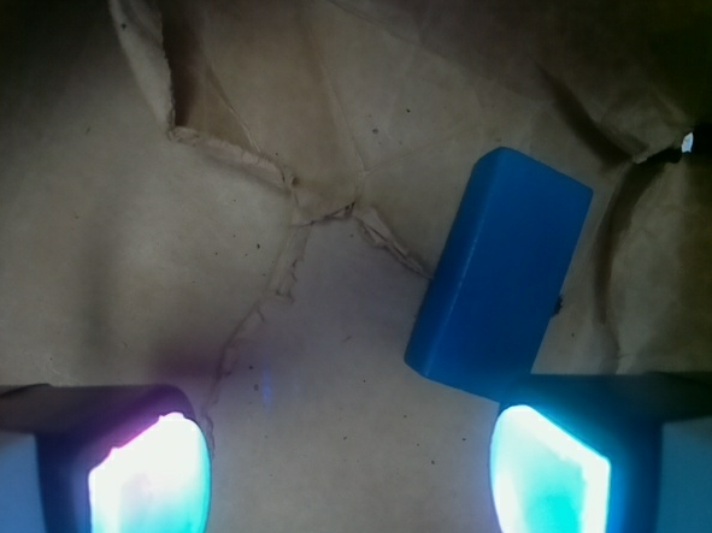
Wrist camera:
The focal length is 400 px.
camera to the point at (249, 31) distance pls
a) 0.06 metres
b) 0.04 metres
c) 0.09 metres
c) 0.09 metres
camera to the point at (636, 190) distance pls
a) 0.06 metres
b) 0.11 metres
b) 0.11 metres
camera to the point at (37, 244) distance pls
a) 0.13 metres
b) 0.09 metres
c) 0.19 metres
b) 0.09 metres
depth of the point at (280, 225)
a) 0.10 metres
b) 0.43 metres
c) 0.21 metres
d) 0.87 metres
a) 0.10 metres
What depth would a depth sensor at the camera report for the point at (270, 361)?
a) 0.17 metres
b) 0.06 metres
c) 0.10 metres
c) 0.10 metres
Report the depth difference of the point at (429, 63) with respect to the point at (82, 199).
a) 0.10 metres
b) 0.02 metres
c) 0.01 metres
d) 0.05 metres
b) 0.02 metres
